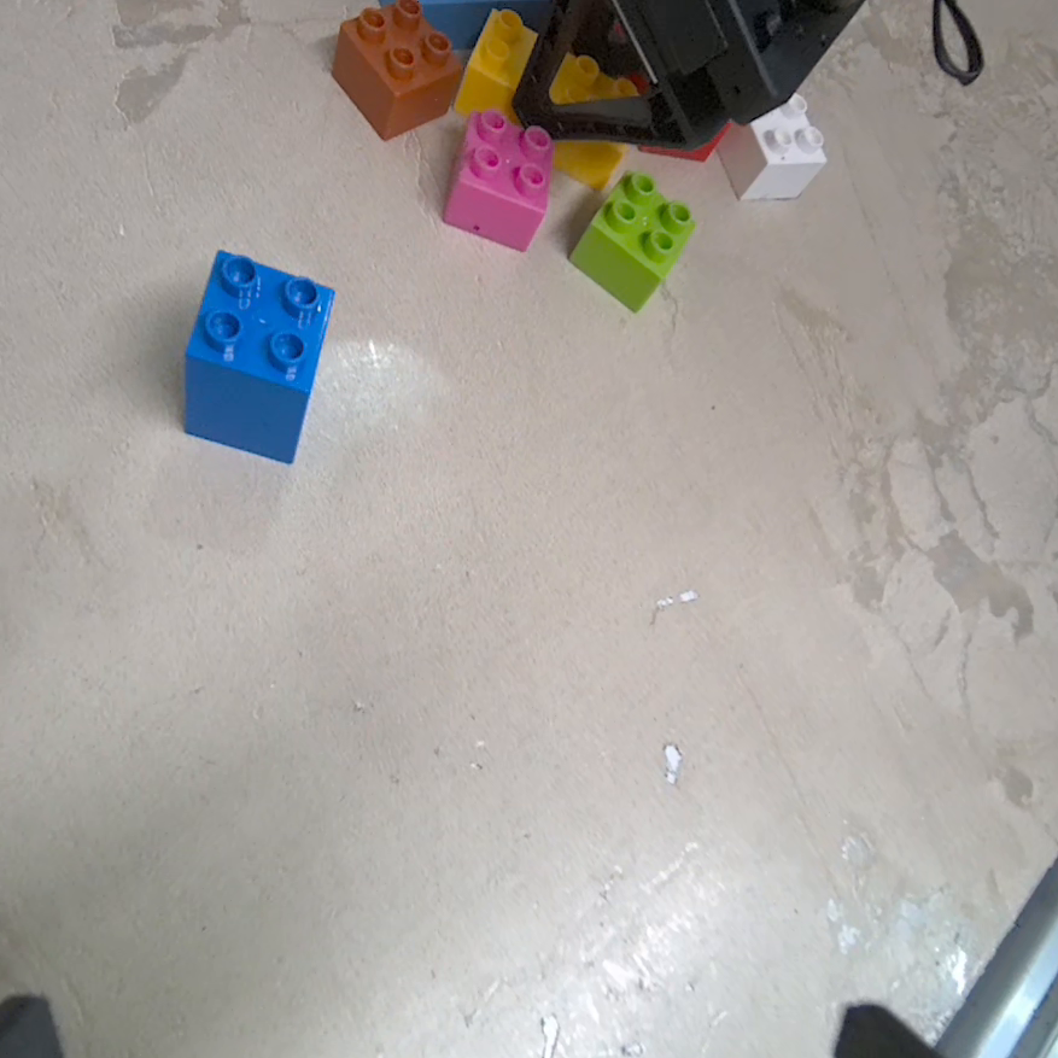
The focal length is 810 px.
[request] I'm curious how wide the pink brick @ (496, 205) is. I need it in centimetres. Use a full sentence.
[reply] The pink brick @ (496, 205) is roughly 3.1 centimetres across.
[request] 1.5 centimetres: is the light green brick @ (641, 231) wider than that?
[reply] Yes
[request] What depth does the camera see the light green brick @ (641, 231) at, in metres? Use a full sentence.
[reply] Measured from the camera, the light green brick @ (641, 231) is 0.281 metres away.
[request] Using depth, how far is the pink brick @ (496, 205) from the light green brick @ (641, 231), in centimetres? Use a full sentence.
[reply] The vector from the pink brick @ (496, 205) to the light green brick @ (641, 231) has a length of 5.2 centimetres.
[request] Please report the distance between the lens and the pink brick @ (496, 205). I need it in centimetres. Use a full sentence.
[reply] In this image, the depth of the pink brick @ (496, 205) is roughly 27.2 centimetres.
